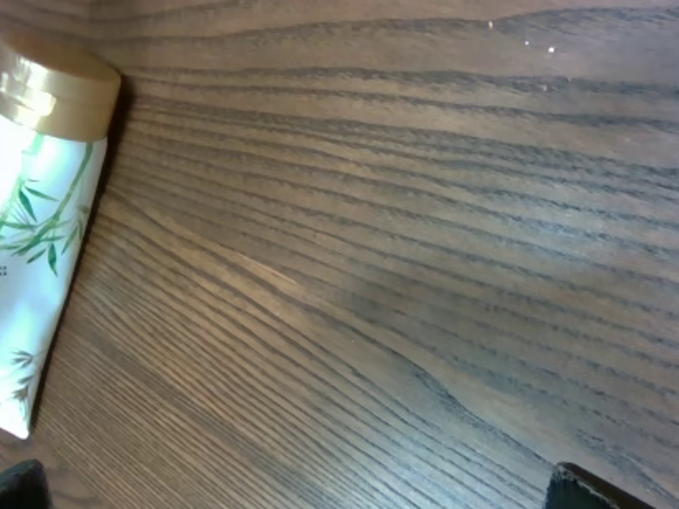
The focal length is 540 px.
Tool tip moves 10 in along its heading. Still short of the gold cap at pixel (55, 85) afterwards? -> No.
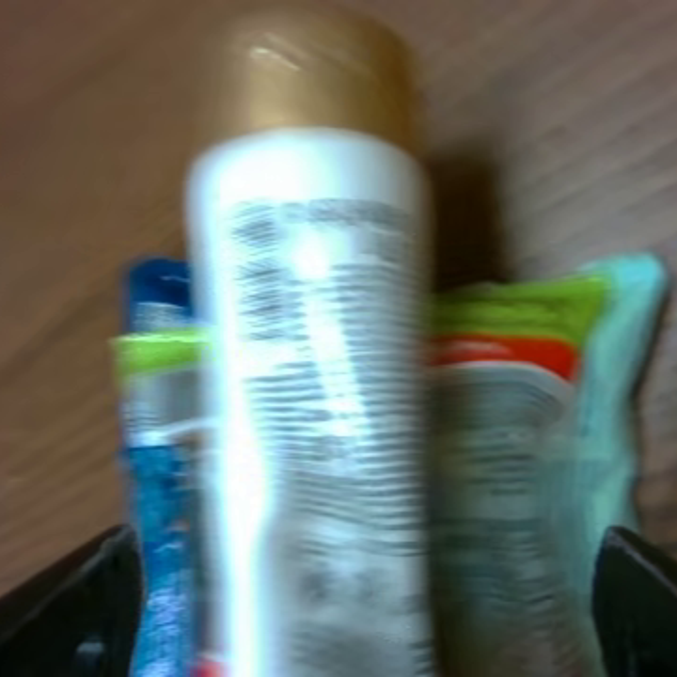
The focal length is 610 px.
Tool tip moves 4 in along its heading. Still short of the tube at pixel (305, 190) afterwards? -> No.
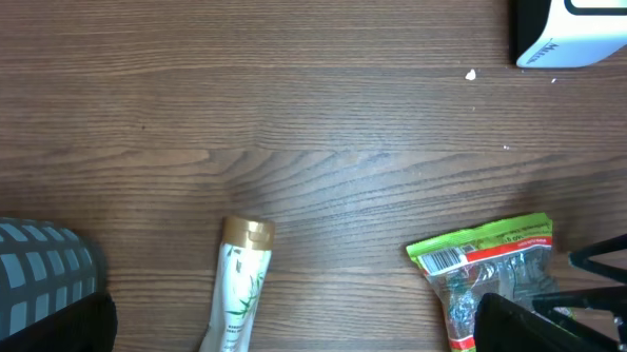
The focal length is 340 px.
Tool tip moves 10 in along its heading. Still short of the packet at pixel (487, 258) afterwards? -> No.
